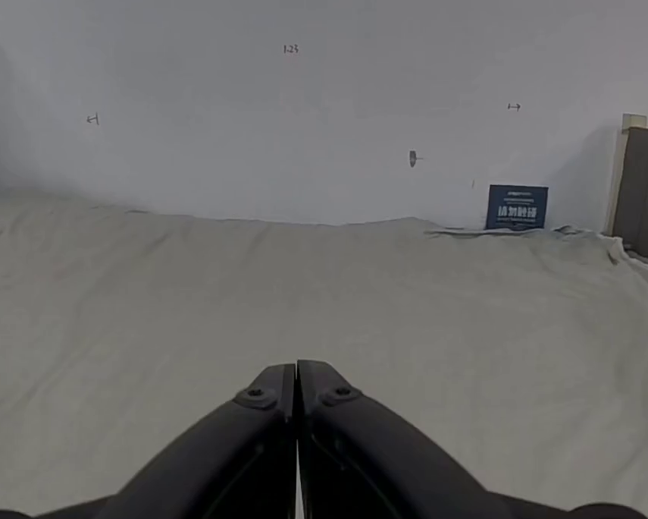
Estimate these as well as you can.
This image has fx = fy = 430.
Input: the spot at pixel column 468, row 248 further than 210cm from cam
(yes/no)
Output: No
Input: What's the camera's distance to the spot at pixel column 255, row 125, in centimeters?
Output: The spot at pixel column 255, row 125 sits about 112.3cm away.
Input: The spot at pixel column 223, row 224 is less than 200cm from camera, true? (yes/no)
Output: Yes
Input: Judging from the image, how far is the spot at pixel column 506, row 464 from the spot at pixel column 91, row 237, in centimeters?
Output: ~94.2cm
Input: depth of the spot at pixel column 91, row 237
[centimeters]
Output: Around 92.6cm.
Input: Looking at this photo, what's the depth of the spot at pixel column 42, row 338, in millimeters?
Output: I'd say 540mm.
